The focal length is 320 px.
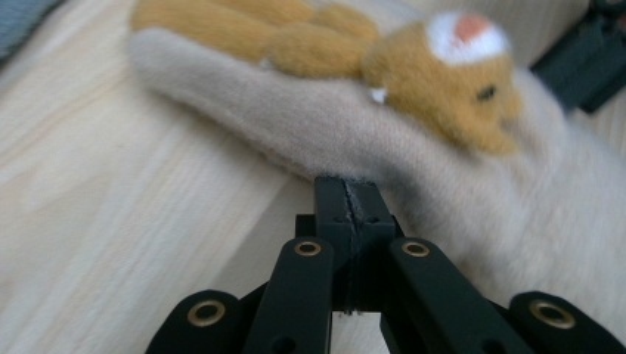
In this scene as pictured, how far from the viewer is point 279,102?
10.8 centimetres

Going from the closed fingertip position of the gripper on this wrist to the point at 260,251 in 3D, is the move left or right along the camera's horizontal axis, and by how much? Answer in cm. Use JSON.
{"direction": "left", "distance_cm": 2.8}

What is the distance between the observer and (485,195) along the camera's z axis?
101 millimetres

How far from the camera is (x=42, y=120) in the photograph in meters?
0.118

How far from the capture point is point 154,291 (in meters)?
0.103

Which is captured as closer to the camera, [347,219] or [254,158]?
[347,219]

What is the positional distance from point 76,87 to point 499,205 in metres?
0.160

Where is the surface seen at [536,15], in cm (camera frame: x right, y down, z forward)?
(12.4, -9.0, 17.6)

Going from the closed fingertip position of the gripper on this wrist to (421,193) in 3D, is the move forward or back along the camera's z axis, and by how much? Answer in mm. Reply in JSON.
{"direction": "back", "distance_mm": 26}

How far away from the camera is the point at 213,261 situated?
108 mm

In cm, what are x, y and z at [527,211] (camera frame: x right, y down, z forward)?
(7.1, 1.1, 10.5)

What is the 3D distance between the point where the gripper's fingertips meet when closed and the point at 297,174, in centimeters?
2.0

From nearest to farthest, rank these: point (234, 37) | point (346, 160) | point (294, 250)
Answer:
point (294, 250)
point (346, 160)
point (234, 37)

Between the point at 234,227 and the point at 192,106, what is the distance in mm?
51

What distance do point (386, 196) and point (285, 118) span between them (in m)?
0.043

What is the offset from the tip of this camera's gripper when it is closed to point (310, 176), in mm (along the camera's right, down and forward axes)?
(-10, -8, -5)

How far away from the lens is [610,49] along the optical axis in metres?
0.106

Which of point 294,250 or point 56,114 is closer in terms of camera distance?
point 294,250

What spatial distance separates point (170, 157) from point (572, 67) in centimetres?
14.5

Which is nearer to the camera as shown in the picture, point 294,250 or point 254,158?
point 294,250

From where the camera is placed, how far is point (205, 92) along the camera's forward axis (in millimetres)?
117

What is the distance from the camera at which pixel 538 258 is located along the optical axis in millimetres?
90

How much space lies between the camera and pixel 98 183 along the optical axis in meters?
0.112

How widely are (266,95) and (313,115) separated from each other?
0.061 ft

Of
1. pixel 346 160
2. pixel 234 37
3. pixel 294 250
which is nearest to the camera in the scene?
pixel 294 250

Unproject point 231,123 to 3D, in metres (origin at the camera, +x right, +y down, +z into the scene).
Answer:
(-0.030, -0.020, 0.118)
